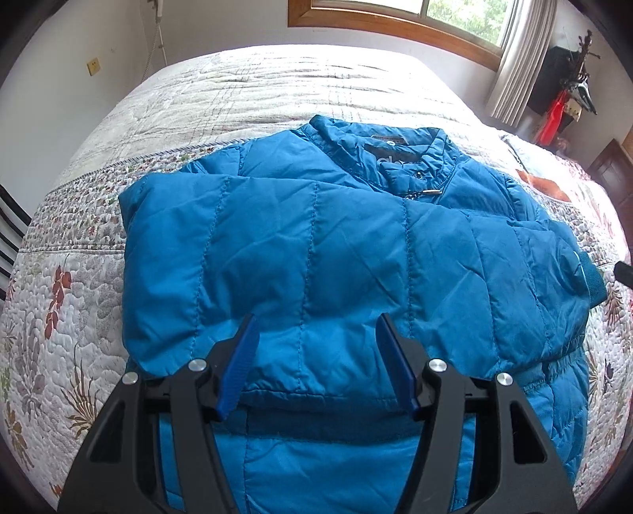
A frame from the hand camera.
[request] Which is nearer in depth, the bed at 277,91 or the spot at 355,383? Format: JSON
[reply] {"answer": "spot at 355,383"}
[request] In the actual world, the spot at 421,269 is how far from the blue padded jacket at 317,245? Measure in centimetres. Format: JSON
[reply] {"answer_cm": 7.2}
